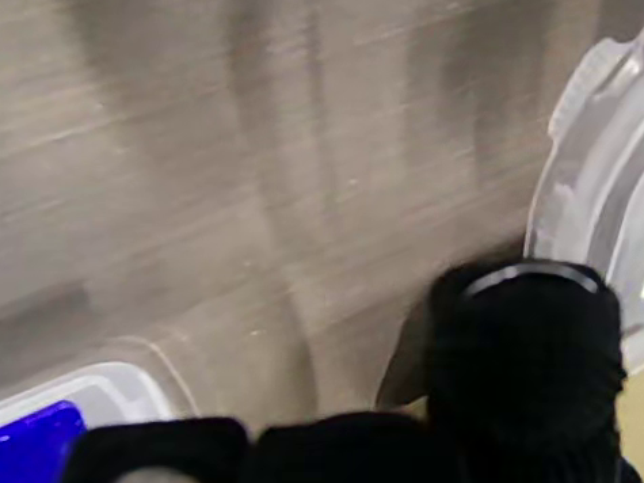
The range from the camera to the point at (242, 12) is 5.7 inches.
The z-distance from the camera to the point at (491, 349) is 2.6 inches.
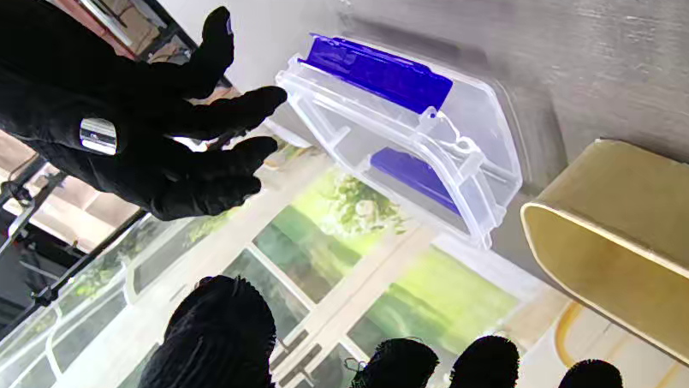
The range from the camera to the point at (257, 34) is 23.5 inches.
The z-distance from the camera to the point at (236, 11) is 23.0 inches.
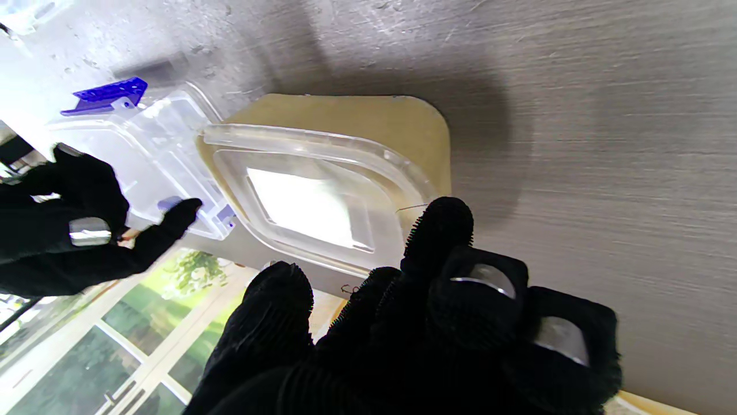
The range from the camera to the point at (663, 255) is 6.4 inches.
The z-distance from the camera to the point at (445, 185) is 6.8 inches.
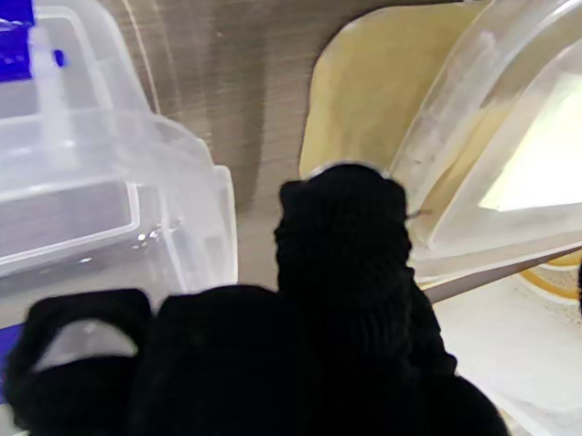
The range from the camera to the point at (311, 84) is 6.9 inches.
The z-distance from the camera to the point at (115, 121) is 3.3 inches.
